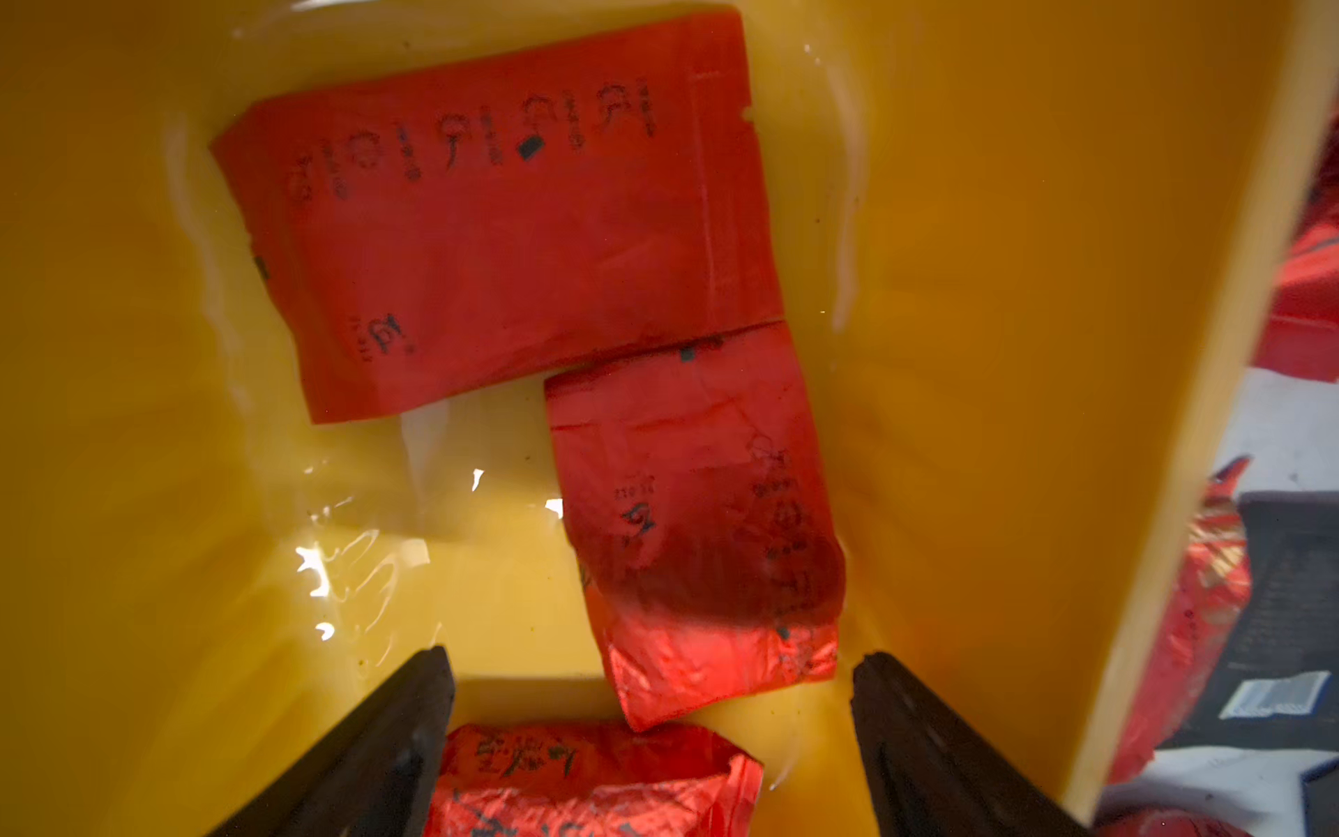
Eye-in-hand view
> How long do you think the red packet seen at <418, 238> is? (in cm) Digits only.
9.7
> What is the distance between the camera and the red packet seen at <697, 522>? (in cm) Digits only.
9.5
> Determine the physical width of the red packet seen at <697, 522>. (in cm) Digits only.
5.3
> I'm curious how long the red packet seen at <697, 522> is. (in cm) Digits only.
7.7
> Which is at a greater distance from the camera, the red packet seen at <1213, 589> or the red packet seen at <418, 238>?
red packet seen at <1213, 589>
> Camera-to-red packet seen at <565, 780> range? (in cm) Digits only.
11.8
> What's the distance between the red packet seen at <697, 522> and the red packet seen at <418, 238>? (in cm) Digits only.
7.2
